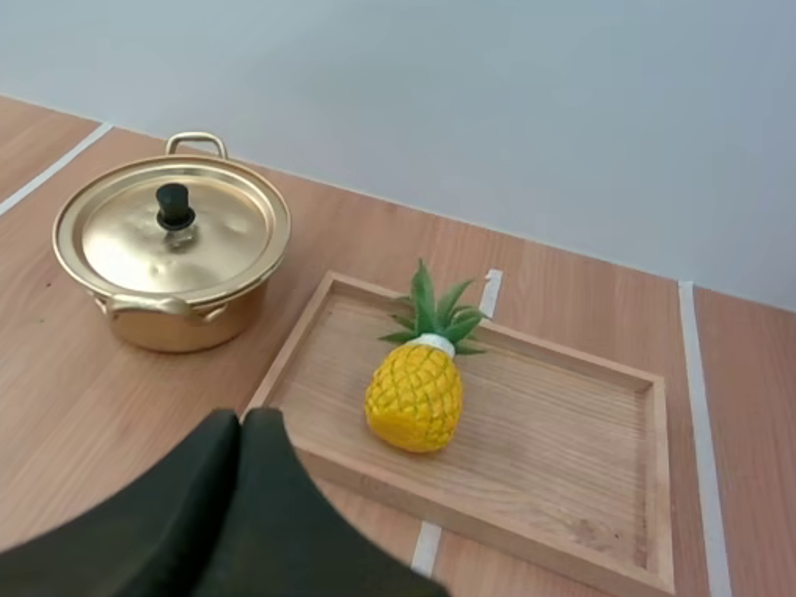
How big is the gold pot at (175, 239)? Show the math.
Real size ≈ 16.4 cm
Opposite edges: (122, 167), (246, 326)
Size in pixels = sqrt((246 - 122)^2 + (326 - 167)^2) = 202 px
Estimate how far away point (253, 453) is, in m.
0.097
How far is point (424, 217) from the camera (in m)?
0.596
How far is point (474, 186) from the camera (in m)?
0.569
